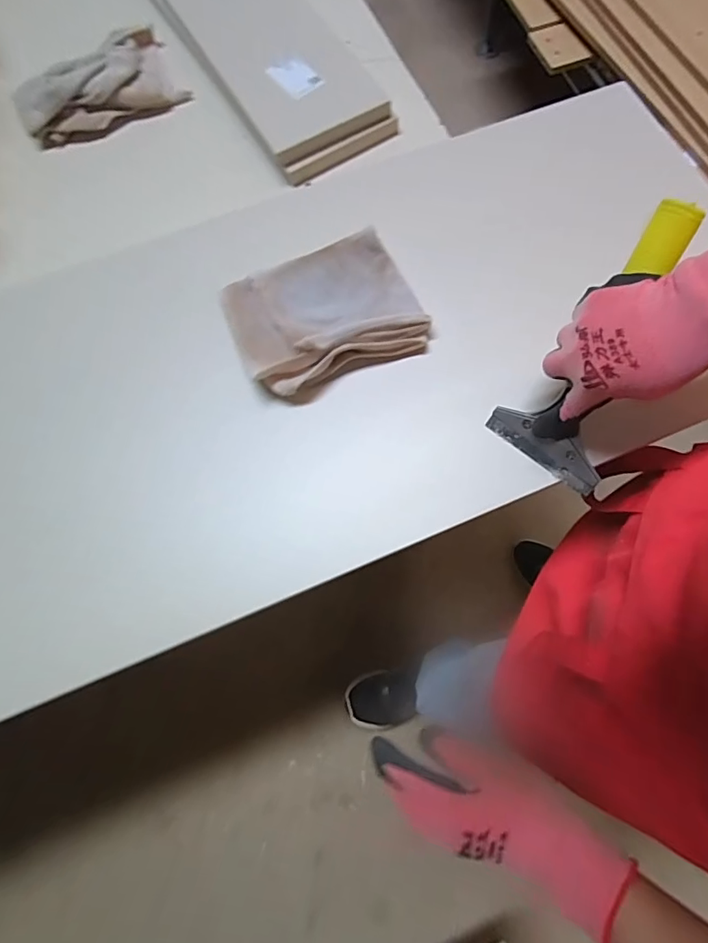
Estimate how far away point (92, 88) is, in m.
0.53
